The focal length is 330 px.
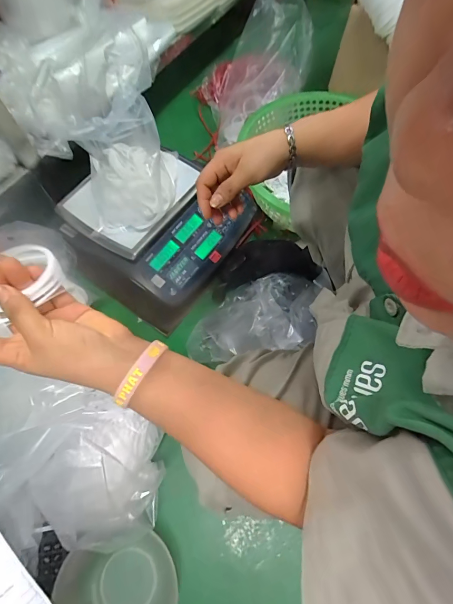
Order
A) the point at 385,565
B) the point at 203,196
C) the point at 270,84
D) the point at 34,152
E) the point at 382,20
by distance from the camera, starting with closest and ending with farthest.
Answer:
the point at 385,565 < the point at 203,196 < the point at 382,20 < the point at 34,152 < the point at 270,84

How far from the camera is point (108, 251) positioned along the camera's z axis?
0.679 m

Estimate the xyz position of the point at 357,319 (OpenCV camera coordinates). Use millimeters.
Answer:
(108, 14, 266)

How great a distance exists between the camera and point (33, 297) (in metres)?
0.259

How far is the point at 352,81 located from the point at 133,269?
73.5 centimetres

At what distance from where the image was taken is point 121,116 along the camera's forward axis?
19.15 inches

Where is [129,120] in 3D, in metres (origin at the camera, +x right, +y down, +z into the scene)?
(-0.147, -0.274, 0.492)

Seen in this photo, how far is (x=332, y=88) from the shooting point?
0.840 m

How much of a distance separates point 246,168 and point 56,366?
0.275 m

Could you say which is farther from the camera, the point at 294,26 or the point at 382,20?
the point at 294,26

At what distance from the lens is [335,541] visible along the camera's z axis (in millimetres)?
209

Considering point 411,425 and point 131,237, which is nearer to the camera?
point 411,425

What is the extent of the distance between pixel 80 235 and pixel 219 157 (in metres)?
0.486

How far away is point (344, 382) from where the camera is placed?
9.60 inches

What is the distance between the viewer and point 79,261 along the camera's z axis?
798 mm

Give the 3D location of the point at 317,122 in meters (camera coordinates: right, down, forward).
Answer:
(0.105, -0.207, 0.374)

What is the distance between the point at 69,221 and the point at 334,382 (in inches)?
27.49

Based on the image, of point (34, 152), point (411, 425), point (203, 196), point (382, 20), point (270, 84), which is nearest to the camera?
point (411, 425)

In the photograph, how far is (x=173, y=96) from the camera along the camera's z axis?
105.2 cm

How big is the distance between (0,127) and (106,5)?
0.529 meters

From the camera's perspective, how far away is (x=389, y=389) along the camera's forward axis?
0.220m

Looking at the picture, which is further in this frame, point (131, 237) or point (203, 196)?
point (131, 237)

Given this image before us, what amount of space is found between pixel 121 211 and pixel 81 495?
0.498 metres
